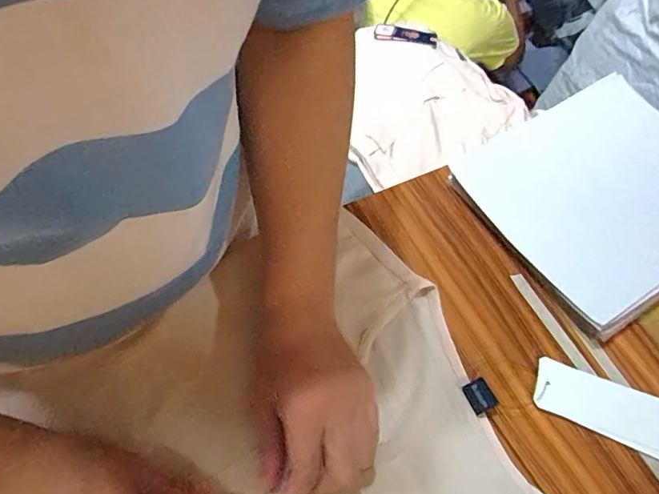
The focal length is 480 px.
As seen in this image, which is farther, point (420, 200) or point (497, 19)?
point (497, 19)

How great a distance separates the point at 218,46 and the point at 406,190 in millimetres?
327

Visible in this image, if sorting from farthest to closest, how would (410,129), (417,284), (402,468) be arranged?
(410,129) > (417,284) > (402,468)

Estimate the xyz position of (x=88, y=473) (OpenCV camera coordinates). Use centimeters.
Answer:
(-15.2, 14.3, 29.0)

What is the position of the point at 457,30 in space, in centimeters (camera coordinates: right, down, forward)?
(32.7, -56.0, 128.6)

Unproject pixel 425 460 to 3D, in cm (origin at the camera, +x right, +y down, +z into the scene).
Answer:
(7.5, 17.1, 38.8)

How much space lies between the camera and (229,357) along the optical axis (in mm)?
405

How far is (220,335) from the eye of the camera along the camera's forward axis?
412mm

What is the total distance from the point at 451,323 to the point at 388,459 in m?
0.13

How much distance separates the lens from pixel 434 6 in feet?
4.23

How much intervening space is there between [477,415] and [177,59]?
1.164ft

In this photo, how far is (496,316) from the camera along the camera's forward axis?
1.497 feet

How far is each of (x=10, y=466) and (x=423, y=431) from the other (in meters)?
0.30

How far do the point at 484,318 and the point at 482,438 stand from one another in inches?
4.20

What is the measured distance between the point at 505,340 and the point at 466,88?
1.909ft

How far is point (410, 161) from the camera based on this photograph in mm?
856

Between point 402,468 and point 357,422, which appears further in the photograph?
point 402,468

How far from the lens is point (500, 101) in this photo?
876 millimetres

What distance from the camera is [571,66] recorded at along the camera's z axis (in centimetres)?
128.5

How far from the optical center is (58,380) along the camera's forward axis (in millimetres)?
381

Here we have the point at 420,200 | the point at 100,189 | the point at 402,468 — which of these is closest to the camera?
the point at 100,189

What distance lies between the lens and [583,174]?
687mm

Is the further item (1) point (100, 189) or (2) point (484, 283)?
(2) point (484, 283)
